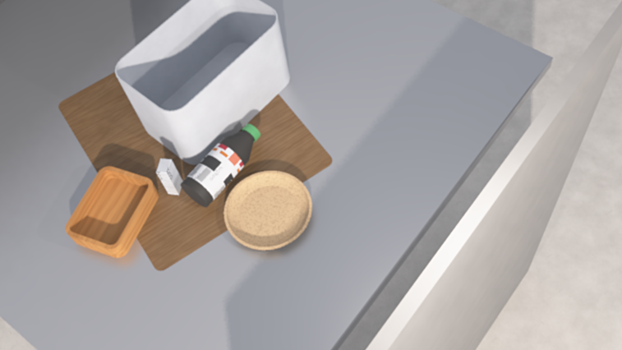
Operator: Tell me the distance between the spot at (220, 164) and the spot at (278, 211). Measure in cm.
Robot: 11.7
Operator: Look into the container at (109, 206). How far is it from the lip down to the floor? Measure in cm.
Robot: 2.6
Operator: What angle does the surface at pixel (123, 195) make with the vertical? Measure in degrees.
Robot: 90
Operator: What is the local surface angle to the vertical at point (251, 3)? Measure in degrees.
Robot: 0
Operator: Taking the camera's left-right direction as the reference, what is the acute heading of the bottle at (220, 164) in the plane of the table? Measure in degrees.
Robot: 53
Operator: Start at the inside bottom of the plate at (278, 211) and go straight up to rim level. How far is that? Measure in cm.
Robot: 1.4
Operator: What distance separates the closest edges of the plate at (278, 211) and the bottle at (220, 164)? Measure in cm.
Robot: 1.2
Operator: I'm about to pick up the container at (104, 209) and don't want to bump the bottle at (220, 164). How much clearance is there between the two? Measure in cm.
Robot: 4.5
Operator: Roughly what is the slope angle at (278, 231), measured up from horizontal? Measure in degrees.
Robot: 0
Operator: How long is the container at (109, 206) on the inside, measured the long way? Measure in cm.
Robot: 11.8
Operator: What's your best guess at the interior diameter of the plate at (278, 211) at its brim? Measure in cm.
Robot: 13.1
